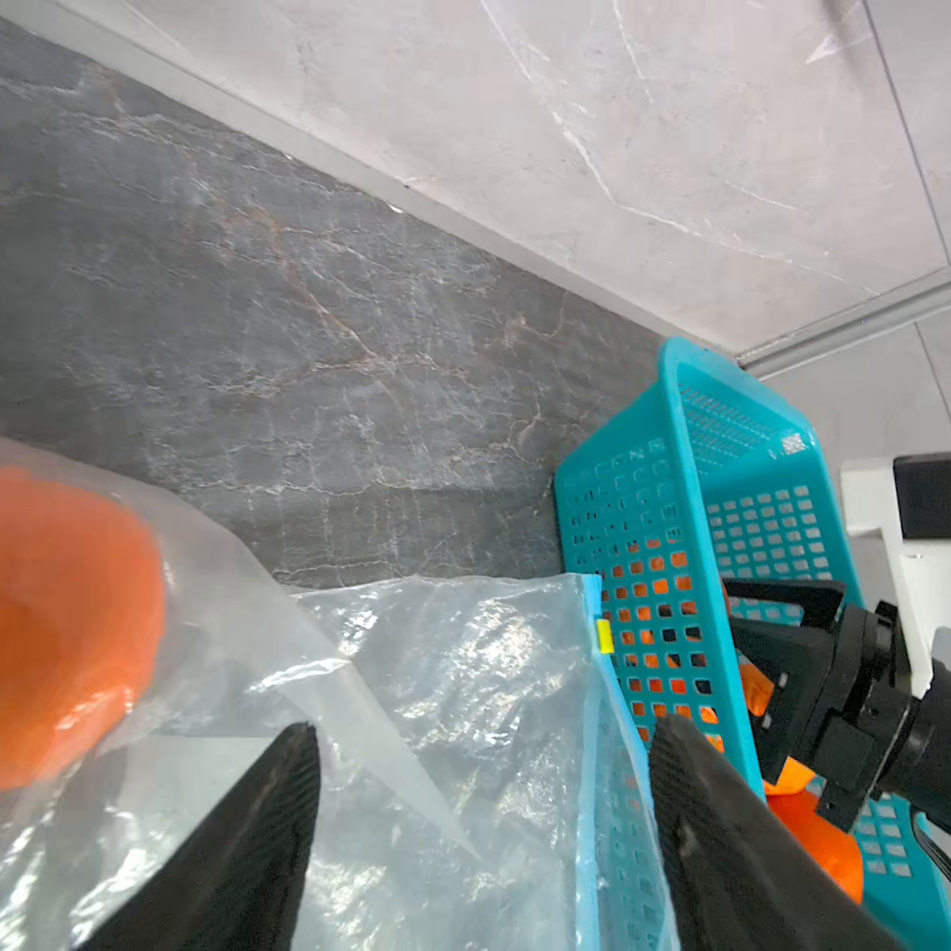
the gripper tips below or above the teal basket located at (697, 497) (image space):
below
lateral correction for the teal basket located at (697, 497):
right
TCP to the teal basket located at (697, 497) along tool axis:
14.5 centimeters
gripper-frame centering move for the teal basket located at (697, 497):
9.5 centimeters to the right, then 3.7 centimeters down
